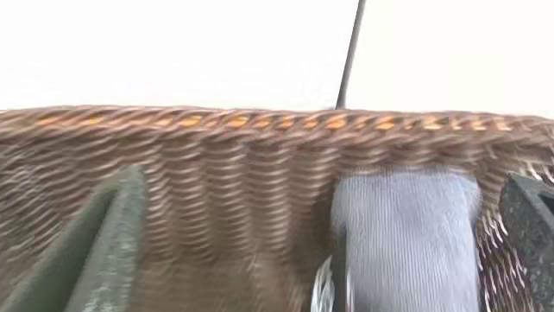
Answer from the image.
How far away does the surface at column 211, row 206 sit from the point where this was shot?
Roughly 28.9 centimeters
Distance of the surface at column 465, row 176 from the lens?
Roughly 27.3 centimeters
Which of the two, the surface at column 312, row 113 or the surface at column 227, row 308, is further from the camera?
The surface at column 227, row 308
